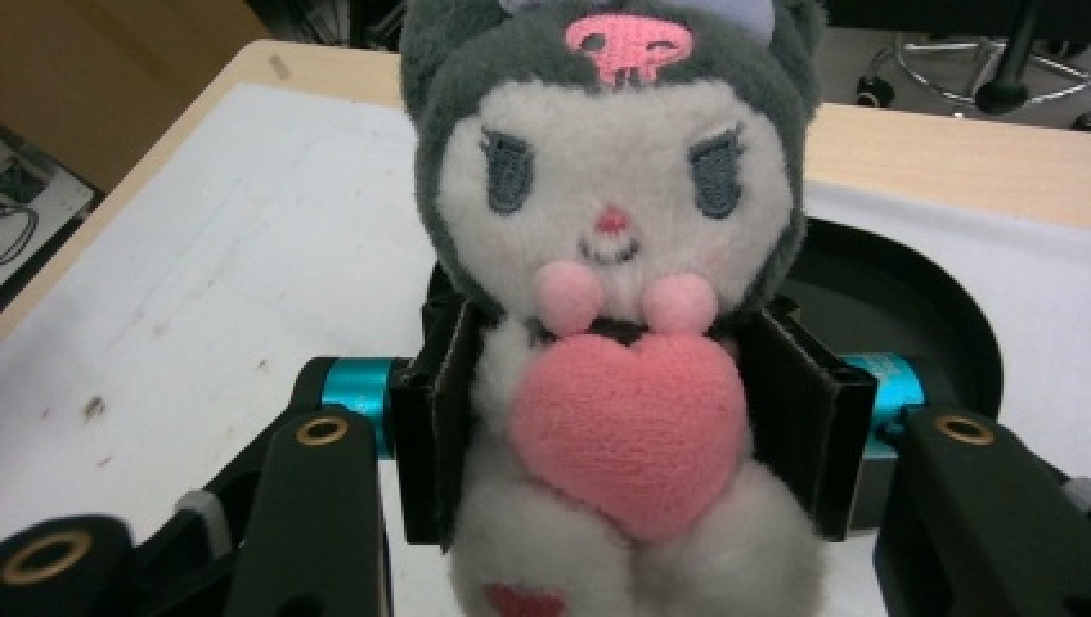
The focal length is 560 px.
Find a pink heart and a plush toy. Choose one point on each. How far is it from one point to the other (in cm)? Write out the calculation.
Pink heart: pixel (626, 430), depth ≈ 6.8 cm
Plush toy: pixel (611, 111), depth ≈ 7.2 cm
Gap across the image ≈ 4.0 cm
Depth gap = 7.2 - 6.8 = 0.4 cm
Total distance = sqrt(gap across the image^2 + depth gap^2) = sqrt(4.0^2 + 0.4^2) = 4.0 cm
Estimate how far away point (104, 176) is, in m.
1.647
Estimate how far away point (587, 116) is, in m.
0.072
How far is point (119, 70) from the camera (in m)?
1.570
